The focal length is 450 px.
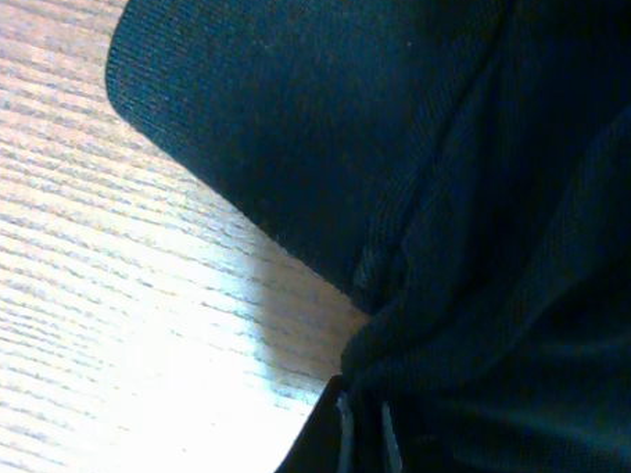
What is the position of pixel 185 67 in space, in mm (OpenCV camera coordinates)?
(-26, -35, 97)

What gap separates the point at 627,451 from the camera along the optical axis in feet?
0.292

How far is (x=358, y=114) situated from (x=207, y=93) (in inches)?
1.26

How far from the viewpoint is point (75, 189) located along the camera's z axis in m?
0.110

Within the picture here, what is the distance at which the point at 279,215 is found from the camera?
0.328 ft

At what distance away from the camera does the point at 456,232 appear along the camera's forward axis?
0.290ft

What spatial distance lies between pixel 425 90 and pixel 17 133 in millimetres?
92

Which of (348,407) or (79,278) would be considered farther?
(79,278)

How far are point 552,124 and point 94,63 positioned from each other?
0.318ft

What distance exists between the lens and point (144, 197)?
10.7 cm

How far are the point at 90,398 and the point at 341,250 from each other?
0.077m

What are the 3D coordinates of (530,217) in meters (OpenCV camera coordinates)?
(0.043, -0.004, 0.087)

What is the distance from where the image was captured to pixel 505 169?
8.7cm

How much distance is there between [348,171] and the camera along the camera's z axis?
3.68 inches

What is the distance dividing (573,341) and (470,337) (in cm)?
2.1

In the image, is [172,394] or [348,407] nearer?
[348,407]

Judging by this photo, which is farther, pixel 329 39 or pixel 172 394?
pixel 172 394

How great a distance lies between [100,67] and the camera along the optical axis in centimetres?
10.3

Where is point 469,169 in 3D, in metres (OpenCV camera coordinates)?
(0.031, -0.013, 0.087)

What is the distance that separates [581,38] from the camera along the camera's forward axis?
0.261 ft

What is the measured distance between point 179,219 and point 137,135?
2.1cm
